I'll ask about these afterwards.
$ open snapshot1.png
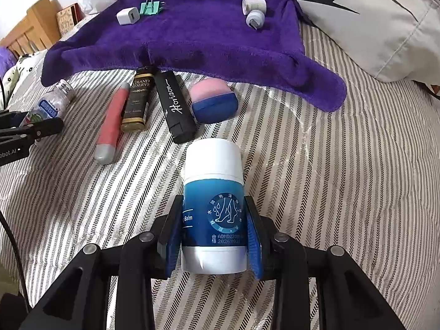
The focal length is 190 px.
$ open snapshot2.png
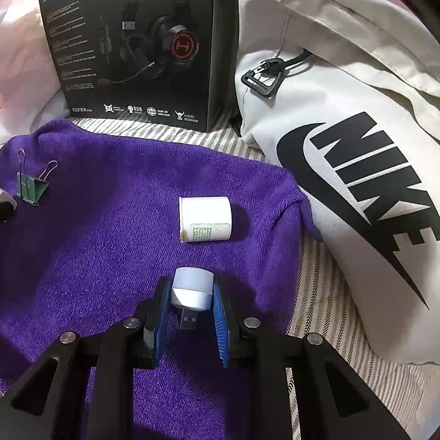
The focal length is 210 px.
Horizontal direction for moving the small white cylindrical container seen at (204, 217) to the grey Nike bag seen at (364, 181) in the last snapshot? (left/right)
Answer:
right
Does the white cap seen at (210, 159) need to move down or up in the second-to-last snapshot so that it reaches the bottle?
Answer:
down
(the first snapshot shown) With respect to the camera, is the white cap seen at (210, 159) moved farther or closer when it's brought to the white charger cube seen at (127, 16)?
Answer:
farther
